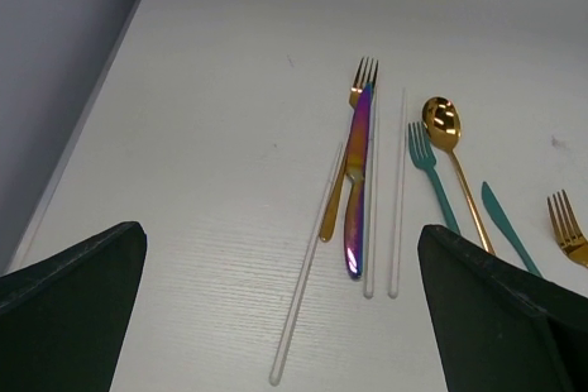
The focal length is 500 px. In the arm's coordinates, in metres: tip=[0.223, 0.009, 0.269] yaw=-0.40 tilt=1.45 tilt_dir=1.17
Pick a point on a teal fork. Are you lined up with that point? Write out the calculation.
Teal fork: at (421, 153)
Where the gripper would land, going straight down: (282, 388)
Gap right in the picture: about 0.131 m
Gap up in the picture: about 0.214 m
Picture right, in the arm's axes = (cos(yaw), sin(yaw)) = (cos(-0.40), sin(-0.40)) = (0.921, -0.389)
Picture up, in the arm's axes = (-sin(yaw), cos(yaw)) = (0.389, 0.921)
Move = gap right * picture right + gap up * picture up = 0.131 * (0.921, -0.389) + 0.214 * (0.389, 0.921) = (0.204, 0.146) m
Target = tip + move = (0.223, 0.009) + (0.204, 0.146) = (0.427, 0.155) m
Distance to move = sqrt(0.204^2 + 0.146^2) = 0.251 m
Lined up (within 0.02 m)? 0.251 >= 0.02, so no
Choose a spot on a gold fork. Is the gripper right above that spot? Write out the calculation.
Gold fork: at (575, 245)
Where the gripper would land, going straight down: (282, 388)
Gap right in the picture: about 0.256 m
Gap up in the picture: about 0.117 m
Picture right, in the arm's axes = (cos(yaw), sin(yaw)) = (cos(-0.40), sin(-0.40)) = (0.921, -0.389)
Picture up, in the arm's axes = (-sin(yaw), cos(yaw)) = (0.389, 0.921)
Move = gap right * picture right + gap up * picture up = 0.256 * (0.921, -0.389) + 0.117 * (0.389, 0.921) = (0.281, 0.008) m
Target = tip + move = (0.223, 0.009) + (0.281, 0.008) = (0.504, 0.017) m
Distance to move = sqrt(0.281^2 + 0.008^2) = 0.281 m
Lined up (within 0.02 m)? 0.281 >= 0.02, so no
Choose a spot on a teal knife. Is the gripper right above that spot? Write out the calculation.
Teal knife: at (488, 197)
Where the gripper would land, going straight down: (282, 388)
Gap right in the picture: about 0.188 m
Gap up in the picture: about 0.166 m
Picture right, in the arm's axes = (cos(yaw), sin(yaw)) = (cos(-0.40), sin(-0.40)) = (0.921, -0.389)
Picture up, in the arm's axes = (-sin(yaw), cos(yaw)) = (0.389, 0.921)
Move = gap right * picture right + gap up * picture up = 0.188 * (0.921, -0.389) + 0.166 * (0.389, 0.921) = (0.238, 0.080) m
Target = tip + move = (0.223, 0.009) + (0.238, 0.080) = (0.461, 0.089) m
Distance to move = sqrt(0.238^2 + 0.080^2) = 0.251 m
Lined up (within 0.02 m)? 0.251 >= 0.02, so no
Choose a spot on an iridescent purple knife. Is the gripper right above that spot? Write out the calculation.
Iridescent purple knife: at (359, 132)
Where the gripper would land, going straight down: (282, 388)
Gap right in the picture: about 0.070 m
Gap up in the picture: about 0.234 m
Picture right, in the arm's axes = (cos(yaw), sin(yaw)) = (cos(-0.40), sin(-0.40)) = (0.921, -0.389)
Picture up, in the arm's axes = (-sin(yaw), cos(yaw)) = (0.389, 0.921)
Move = gap right * picture right + gap up * picture up = 0.070 * (0.921, -0.389) + 0.234 * (0.389, 0.921) = (0.155, 0.188) m
Target = tip + move = (0.223, 0.009) + (0.155, 0.188) = (0.378, 0.197) m
Distance to move = sqrt(0.155^2 + 0.188^2) = 0.244 m
Lined up (within 0.02 m)? 0.244 >= 0.02, so no
